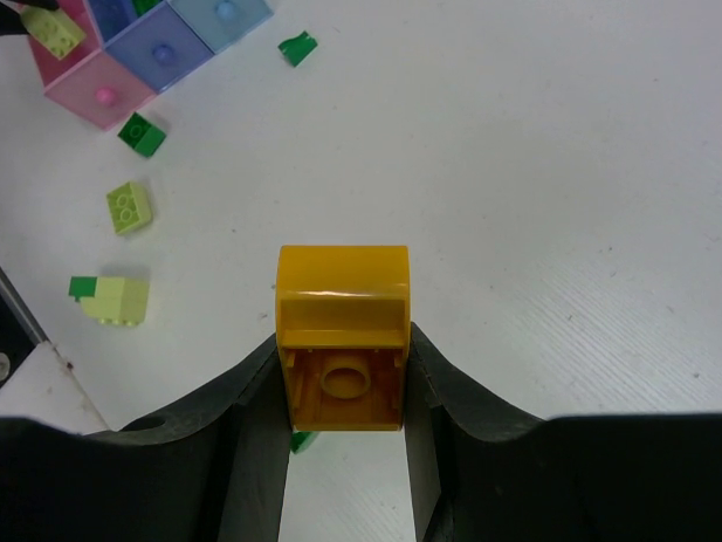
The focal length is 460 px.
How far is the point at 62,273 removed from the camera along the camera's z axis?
482 millimetres

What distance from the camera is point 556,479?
34mm

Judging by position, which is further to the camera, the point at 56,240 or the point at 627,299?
the point at 56,240

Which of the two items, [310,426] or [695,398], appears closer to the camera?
[310,426]

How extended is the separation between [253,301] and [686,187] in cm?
35.3

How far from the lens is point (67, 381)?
45.2cm

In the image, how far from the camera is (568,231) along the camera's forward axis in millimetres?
348

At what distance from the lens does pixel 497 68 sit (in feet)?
1.277

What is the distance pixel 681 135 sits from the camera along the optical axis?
0.338 metres

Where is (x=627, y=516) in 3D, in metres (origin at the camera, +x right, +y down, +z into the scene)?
(0.017, 0.016, 0.029)

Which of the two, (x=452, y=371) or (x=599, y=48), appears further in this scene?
(x=599, y=48)

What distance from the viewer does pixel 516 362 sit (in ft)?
1.117

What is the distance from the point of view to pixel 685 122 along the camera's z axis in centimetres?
33.9

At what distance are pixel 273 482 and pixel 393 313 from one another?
0.048 meters

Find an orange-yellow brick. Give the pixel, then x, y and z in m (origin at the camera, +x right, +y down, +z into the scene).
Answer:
(342, 308), at (-0.004, 0.009, 0.111)

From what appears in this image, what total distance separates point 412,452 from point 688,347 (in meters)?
0.296

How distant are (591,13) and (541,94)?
0.080m

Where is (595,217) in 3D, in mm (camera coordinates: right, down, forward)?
(176, -40, 344)
